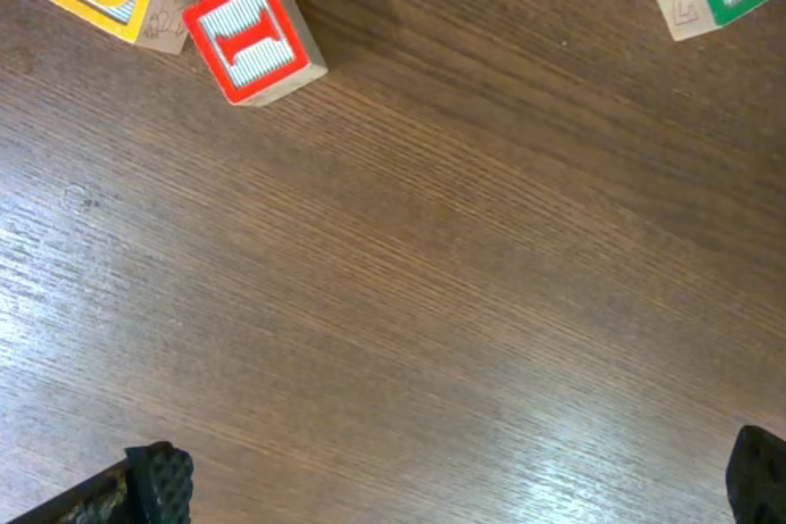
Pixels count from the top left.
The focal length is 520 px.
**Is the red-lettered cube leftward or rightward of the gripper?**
left

